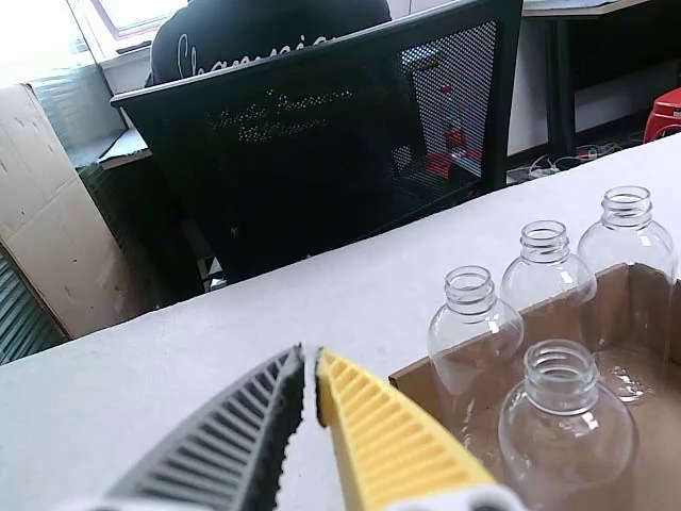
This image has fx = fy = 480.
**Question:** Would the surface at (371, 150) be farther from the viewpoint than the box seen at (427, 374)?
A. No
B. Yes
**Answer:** B

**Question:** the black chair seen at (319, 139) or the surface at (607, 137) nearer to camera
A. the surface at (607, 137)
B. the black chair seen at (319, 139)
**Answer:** B

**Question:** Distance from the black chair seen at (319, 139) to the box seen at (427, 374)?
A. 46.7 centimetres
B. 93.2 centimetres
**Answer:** A

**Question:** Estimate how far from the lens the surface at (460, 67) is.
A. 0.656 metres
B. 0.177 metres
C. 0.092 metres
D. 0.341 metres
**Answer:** A

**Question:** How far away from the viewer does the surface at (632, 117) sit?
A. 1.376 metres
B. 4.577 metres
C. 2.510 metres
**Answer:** C

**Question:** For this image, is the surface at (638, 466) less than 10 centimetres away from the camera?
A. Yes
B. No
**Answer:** B

